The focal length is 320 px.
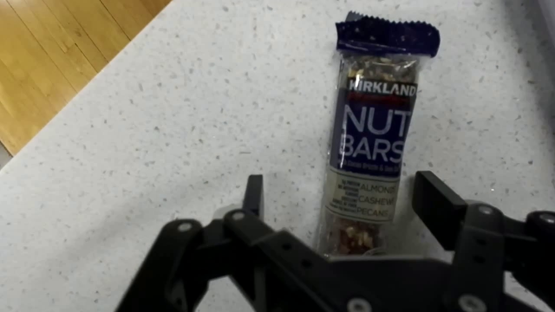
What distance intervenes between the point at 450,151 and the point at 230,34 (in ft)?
0.426

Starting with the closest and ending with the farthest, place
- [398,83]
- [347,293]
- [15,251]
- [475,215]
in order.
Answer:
[347,293], [475,215], [398,83], [15,251]

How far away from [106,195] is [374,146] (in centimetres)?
16.7

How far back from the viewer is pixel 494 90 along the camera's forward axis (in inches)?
5.99

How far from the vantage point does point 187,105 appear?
0.181 meters

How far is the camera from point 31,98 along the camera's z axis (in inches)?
47.02

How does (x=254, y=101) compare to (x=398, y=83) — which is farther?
(x=254, y=101)

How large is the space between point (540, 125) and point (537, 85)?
0.74 inches

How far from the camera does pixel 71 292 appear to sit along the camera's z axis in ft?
0.729

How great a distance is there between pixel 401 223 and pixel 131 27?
1.169 metres

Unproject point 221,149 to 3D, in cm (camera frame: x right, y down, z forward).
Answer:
(-3.4, -0.2, 18.3)

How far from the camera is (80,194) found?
206mm

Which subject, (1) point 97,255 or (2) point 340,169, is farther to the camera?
(1) point 97,255

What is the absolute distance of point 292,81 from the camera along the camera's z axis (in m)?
0.168

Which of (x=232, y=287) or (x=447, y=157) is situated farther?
(x=232, y=287)

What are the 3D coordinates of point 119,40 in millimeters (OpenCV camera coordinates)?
(-558, -386, 1095)

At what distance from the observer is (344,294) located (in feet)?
0.236

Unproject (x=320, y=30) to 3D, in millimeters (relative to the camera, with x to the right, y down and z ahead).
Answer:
(20, -62, 161)

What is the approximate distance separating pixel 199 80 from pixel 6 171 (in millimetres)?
154

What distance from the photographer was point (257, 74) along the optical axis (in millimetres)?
171

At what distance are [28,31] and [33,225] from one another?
1.279 meters

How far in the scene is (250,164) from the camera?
18.1 cm

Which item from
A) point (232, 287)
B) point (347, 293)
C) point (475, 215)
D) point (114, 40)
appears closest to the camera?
point (347, 293)
